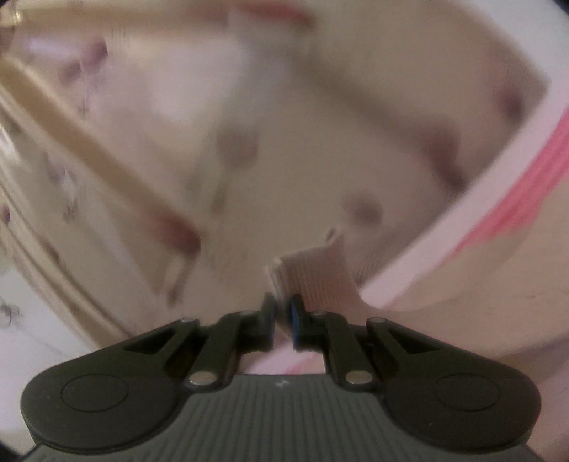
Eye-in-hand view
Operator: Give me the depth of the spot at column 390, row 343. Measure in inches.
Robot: 2.8
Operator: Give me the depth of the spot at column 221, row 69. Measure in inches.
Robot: 13.9
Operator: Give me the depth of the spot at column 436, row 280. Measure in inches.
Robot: 10.8
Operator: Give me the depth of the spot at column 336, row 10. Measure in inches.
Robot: 9.5
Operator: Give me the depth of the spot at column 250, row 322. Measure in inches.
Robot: 3.6
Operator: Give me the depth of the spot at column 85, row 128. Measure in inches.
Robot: 17.6
